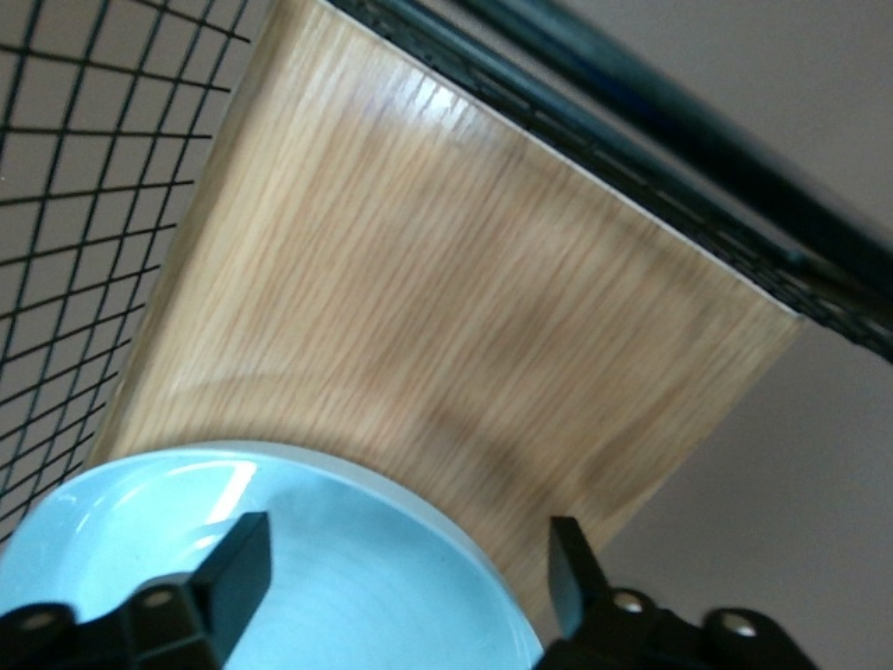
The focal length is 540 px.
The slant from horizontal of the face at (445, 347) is 0 deg.
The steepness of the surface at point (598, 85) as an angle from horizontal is 26 deg.
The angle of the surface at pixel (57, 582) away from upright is 62 deg.
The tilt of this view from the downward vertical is 18 deg.
